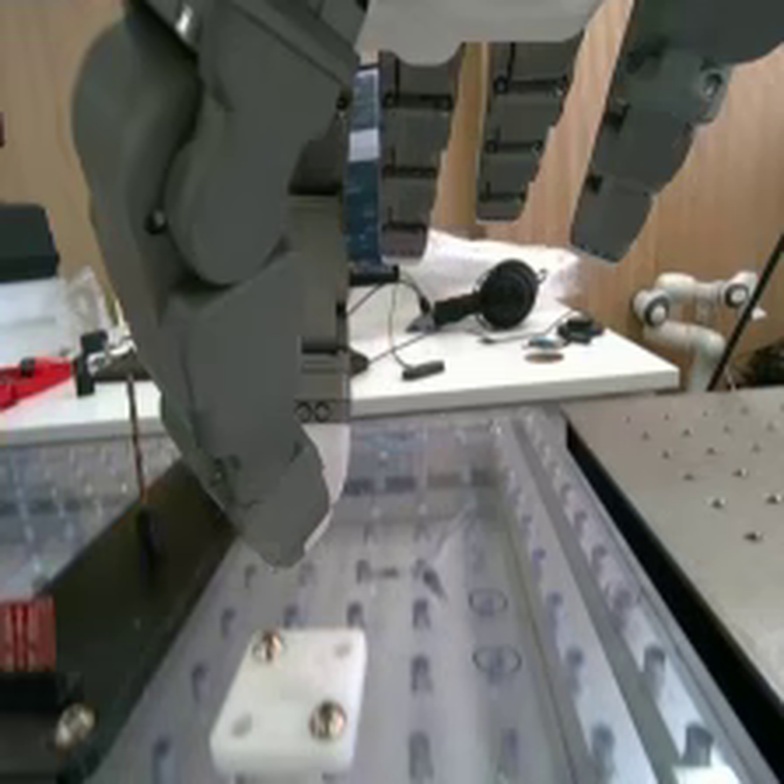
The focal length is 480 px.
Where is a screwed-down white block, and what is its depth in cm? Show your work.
Position in the image: (292, 705)
Opposite edges: (225, 703), (362, 703)
Apparent size = 362 - 225 = 137 px
Real size ≈ 3.9 cm
Distance = focal length × real size / apparent size = 480 × 3.9 / 137 = 13.7 cm
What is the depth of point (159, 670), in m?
0.16
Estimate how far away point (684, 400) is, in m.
0.33
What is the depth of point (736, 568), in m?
0.18
